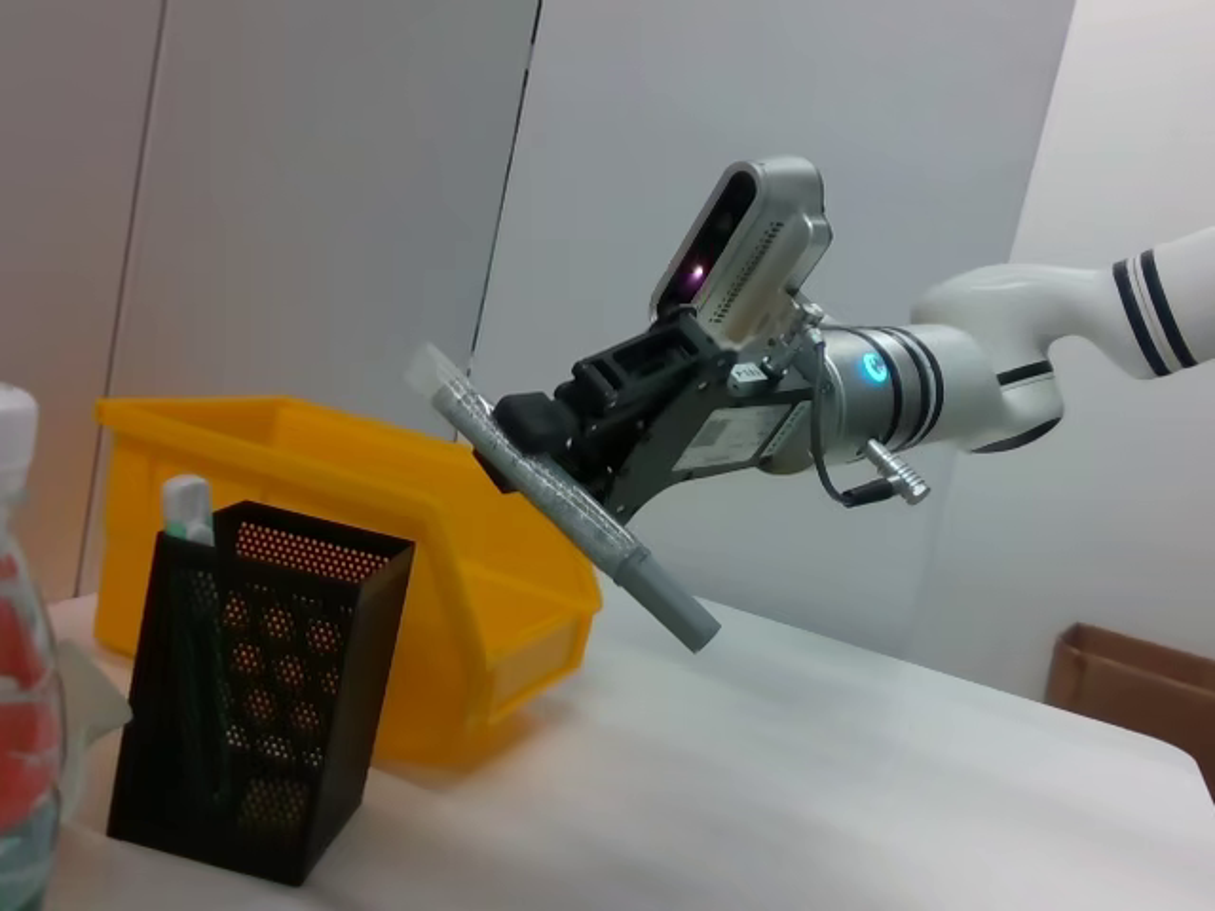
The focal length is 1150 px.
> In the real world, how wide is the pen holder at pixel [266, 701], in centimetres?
9.7
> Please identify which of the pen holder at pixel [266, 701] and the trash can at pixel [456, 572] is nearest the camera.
pen holder
